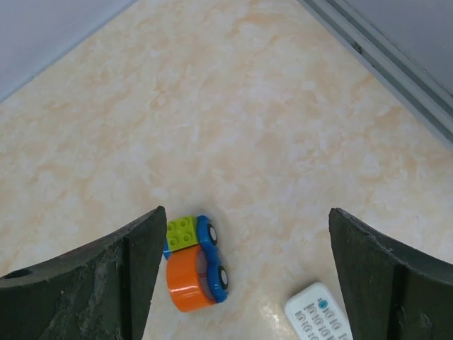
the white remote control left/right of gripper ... right
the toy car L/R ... left
